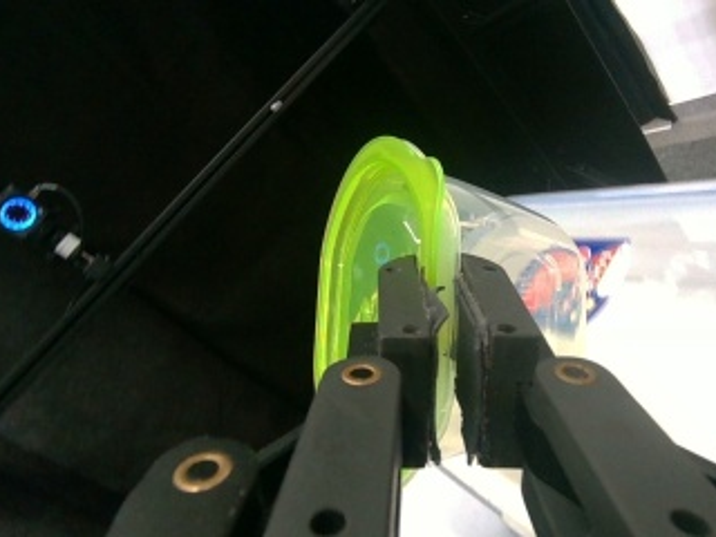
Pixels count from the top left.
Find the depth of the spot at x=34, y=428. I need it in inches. 40.2 inches.
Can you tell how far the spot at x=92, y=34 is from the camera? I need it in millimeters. 1029 millimeters.
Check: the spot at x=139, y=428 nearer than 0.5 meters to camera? Nope.
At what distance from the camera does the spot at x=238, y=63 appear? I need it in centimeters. 116.8 centimeters.
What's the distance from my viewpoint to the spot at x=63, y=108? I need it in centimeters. 102.3 centimeters.
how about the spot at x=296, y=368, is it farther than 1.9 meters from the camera Nope.
